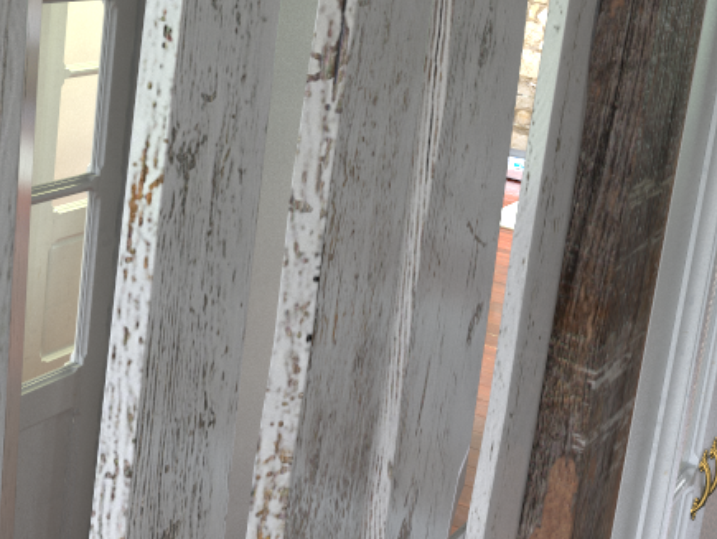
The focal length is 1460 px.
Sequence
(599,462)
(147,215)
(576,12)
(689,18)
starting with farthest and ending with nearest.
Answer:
(599,462), (689,18), (576,12), (147,215)

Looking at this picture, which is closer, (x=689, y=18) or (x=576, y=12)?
(x=576, y=12)

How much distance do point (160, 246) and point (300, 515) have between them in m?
0.31

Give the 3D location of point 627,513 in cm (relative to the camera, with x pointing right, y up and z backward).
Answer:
(32, -29, -174)

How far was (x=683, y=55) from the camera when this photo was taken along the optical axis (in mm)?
1482

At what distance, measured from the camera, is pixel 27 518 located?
3422mm

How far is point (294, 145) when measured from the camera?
3863 millimetres

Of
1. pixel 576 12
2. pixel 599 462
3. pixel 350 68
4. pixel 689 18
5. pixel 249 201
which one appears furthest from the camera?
pixel 599 462

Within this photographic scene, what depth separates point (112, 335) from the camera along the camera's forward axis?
792mm

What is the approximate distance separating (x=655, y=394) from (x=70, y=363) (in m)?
1.97

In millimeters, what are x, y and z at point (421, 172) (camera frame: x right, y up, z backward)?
(47, 73, -1087)

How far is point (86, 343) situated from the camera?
3.42 metres

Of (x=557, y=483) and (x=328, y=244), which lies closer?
(x=328, y=244)

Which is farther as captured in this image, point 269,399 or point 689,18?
point 689,18

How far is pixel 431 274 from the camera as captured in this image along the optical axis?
1135 mm

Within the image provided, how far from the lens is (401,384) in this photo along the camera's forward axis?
1139mm

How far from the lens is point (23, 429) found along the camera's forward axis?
331 cm

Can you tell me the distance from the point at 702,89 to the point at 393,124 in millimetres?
692

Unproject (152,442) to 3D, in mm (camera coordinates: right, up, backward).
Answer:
(-115, -96, -828)

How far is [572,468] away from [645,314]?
0.66 ft

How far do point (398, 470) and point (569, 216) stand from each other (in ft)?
1.20

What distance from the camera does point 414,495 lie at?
1220 mm

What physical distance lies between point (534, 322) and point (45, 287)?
3.49m
